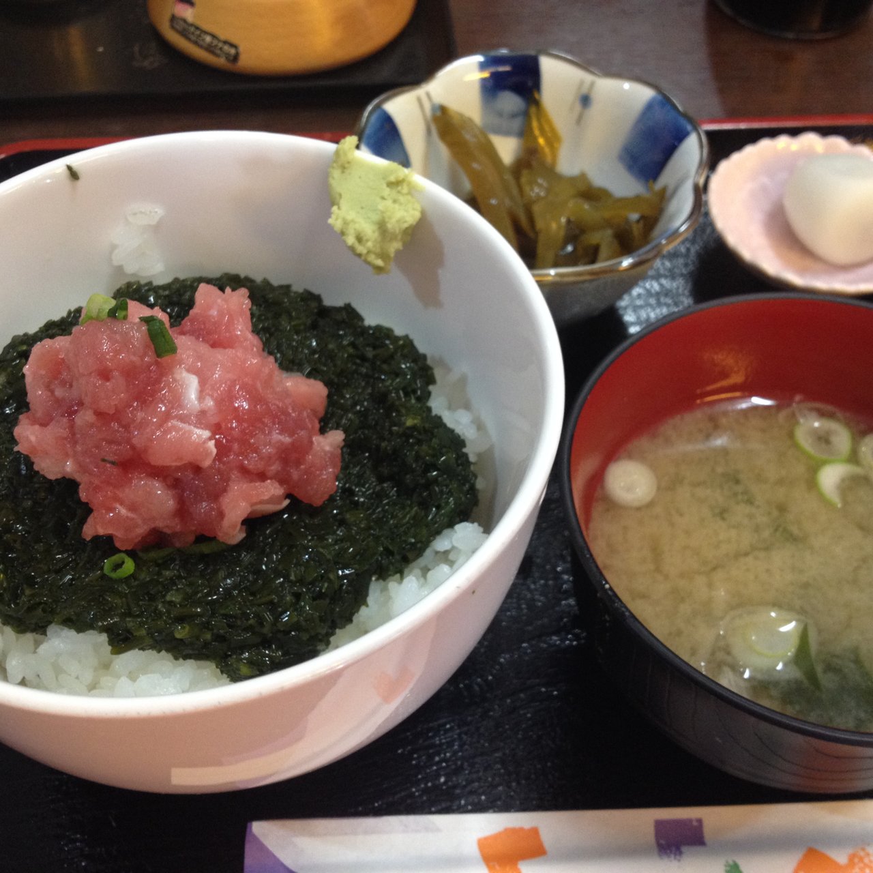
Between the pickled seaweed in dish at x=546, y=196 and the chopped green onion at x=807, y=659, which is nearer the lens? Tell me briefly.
The chopped green onion, by the look of it.

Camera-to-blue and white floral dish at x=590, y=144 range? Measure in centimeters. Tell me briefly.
I'd say 40.4cm.

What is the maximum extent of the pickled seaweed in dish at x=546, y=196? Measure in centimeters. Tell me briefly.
Probably 7.5cm.

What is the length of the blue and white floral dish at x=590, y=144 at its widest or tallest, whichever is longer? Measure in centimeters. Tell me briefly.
I'd guess 10.8cm.

